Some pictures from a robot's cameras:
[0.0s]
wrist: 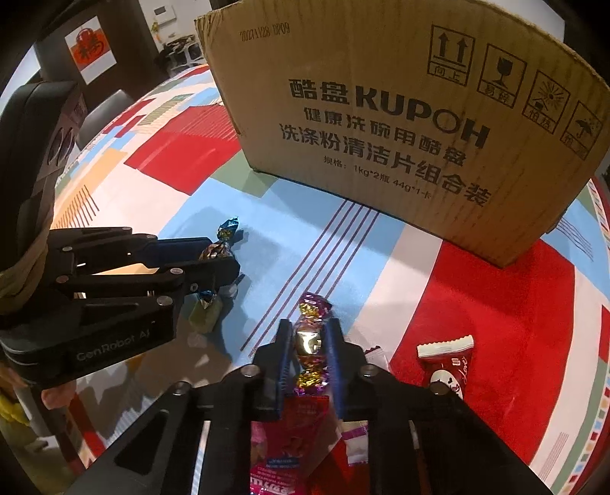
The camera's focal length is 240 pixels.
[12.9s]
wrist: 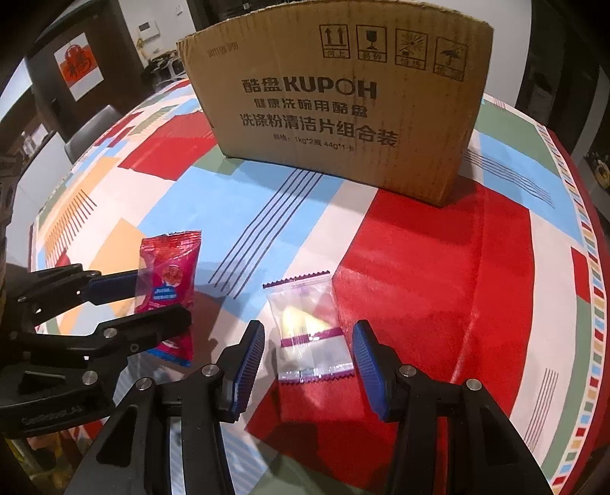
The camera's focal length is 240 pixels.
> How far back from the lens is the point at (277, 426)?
That's 112 mm.
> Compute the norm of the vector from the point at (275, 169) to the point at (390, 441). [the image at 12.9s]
My estimate is 239 mm.
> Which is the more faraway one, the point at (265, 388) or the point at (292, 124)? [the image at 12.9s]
Probably the point at (292, 124).
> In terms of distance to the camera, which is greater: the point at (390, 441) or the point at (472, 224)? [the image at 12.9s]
The point at (472, 224) is farther.
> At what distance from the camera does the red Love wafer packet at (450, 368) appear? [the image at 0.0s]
Roughly 98 mm.
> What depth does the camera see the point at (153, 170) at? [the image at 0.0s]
Roughly 249 mm.
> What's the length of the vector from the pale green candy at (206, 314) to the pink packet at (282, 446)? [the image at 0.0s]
approx 91 mm
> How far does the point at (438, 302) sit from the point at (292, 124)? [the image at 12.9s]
Approximately 169 mm.
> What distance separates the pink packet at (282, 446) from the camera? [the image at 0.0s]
87 mm from the camera.
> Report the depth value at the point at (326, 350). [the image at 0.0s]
The depth is 103 mm.
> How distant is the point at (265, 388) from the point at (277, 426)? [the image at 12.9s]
Roughly 25 mm in a straight line.
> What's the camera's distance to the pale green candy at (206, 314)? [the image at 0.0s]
Close to 138 mm.
